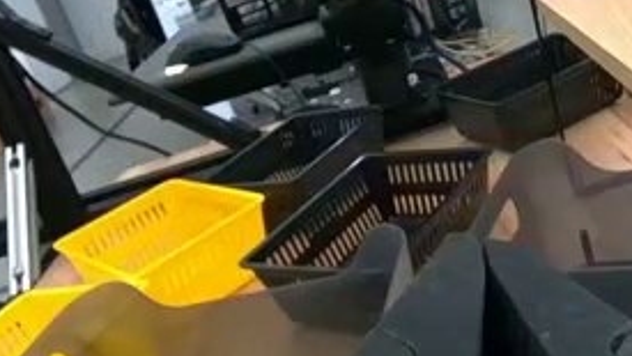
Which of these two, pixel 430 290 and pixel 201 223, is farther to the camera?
pixel 201 223

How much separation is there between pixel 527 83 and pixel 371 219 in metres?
0.26

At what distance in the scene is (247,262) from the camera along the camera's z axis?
0.48 meters

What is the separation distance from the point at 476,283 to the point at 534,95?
55.9 cm

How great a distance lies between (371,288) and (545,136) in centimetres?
29.3

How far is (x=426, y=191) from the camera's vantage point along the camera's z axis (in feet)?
1.78

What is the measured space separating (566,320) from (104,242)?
0.58 m

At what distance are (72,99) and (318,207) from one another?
425 mm

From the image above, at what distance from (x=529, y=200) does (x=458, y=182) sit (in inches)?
2.03

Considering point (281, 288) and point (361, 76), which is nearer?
point (281, 288)

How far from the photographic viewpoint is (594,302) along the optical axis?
0.08 m

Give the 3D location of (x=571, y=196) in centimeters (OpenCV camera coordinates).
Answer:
(18.0, 1.3, 50.9)

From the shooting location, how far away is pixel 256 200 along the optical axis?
0.55 metres

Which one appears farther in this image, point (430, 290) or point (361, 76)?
point (361, 76)

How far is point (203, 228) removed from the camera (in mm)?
637

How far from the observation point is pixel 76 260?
1.945 feet

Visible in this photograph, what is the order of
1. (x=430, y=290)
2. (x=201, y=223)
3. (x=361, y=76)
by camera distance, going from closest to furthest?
(x=430, y=290)
(x=201, y=223)
(x=361, y=76)

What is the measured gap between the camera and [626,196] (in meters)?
0.48

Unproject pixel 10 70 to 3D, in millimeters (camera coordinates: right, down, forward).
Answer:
(-289, -105, 752)

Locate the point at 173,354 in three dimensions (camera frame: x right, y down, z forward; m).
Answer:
(-0.086, 0.108, 0.483)

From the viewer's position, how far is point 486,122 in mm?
629

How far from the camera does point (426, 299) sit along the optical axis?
82 millimetres

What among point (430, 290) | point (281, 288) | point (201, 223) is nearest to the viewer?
point (430, 290)
